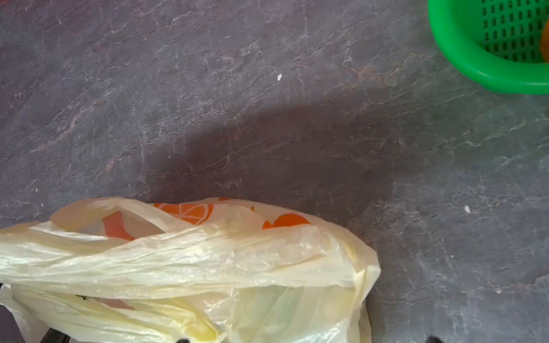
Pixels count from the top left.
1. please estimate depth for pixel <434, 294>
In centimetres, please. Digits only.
25.1
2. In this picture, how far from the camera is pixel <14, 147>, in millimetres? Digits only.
570
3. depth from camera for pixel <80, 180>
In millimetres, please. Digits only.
481
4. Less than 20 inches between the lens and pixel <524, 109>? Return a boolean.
True
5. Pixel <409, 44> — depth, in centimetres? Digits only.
29.9
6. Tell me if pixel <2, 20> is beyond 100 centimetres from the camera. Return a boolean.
False
